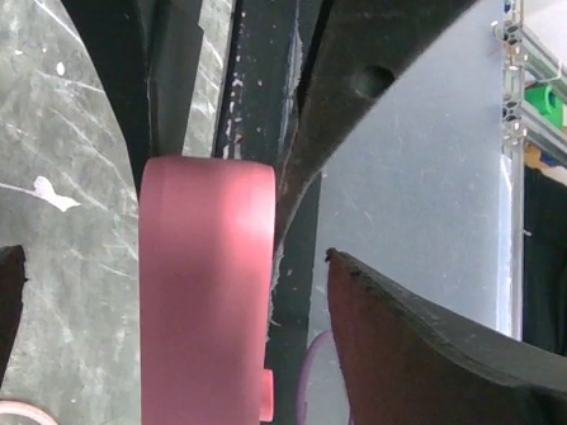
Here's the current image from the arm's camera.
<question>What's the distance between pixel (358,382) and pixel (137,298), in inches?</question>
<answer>10.9 in</answer>
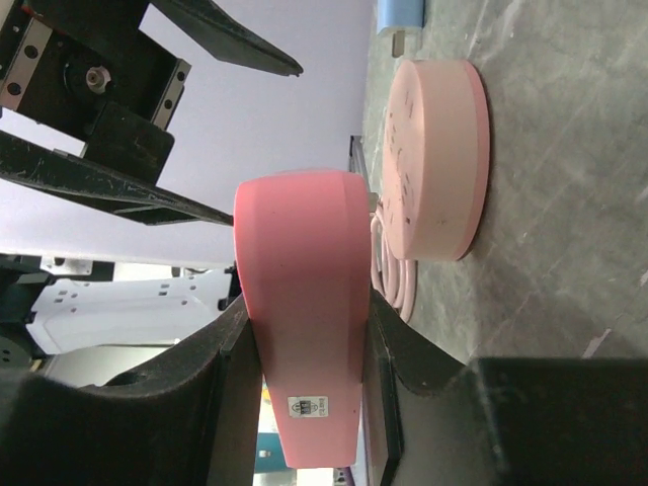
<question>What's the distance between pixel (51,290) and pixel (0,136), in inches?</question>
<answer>11.5 in</answer>
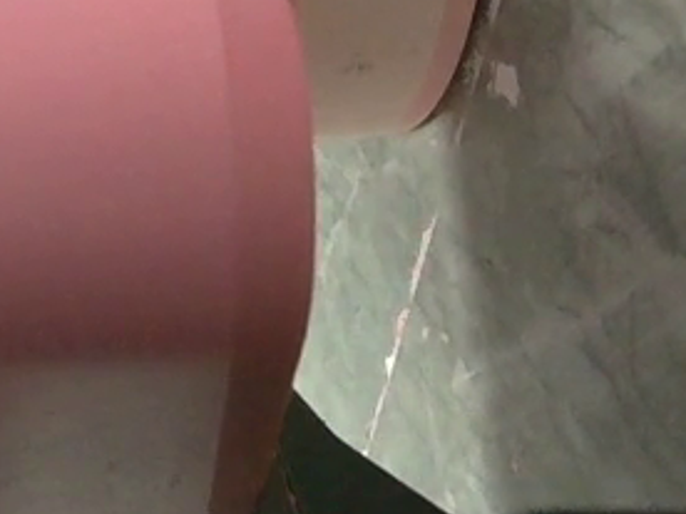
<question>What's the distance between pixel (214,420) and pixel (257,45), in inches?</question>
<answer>1.2 in</answer>
